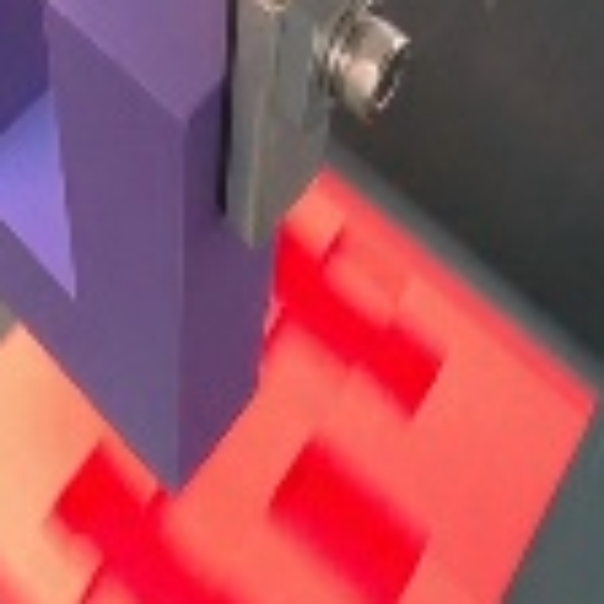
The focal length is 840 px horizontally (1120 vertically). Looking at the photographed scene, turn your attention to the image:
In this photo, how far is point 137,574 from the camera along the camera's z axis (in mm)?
361

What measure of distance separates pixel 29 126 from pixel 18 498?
20.0 cm

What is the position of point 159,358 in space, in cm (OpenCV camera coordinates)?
(-2.7, 0.8, 15.7)

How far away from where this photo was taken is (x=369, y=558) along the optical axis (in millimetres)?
387

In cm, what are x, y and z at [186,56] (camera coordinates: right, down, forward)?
(-1.7, -2.6, 12.0)

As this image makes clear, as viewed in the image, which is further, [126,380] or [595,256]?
[595,256]

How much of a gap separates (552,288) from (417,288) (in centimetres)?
9.9

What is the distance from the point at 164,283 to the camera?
14.0 cm

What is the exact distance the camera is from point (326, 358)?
1.390 feet

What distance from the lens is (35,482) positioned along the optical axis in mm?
363

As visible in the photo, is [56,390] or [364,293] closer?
[56,390]

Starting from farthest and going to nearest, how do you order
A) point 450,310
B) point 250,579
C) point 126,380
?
point 450,310 > point 250,579 > point 126,380

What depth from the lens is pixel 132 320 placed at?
15.7 cm

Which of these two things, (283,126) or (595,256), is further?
(595,256)

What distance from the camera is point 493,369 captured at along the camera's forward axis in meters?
0.425

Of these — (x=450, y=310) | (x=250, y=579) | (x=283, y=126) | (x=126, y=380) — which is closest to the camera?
(x=283, y=126)

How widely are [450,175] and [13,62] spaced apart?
35.4 cm

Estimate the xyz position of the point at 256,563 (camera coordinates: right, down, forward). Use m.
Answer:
(-0.020, 0.085, 0.366)

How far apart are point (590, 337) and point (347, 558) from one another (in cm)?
18.9

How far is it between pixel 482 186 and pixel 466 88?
4.3cm

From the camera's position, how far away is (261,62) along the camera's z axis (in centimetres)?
11.0

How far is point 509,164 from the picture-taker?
1.594 ft

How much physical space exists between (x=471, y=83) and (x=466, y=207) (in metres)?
0.056
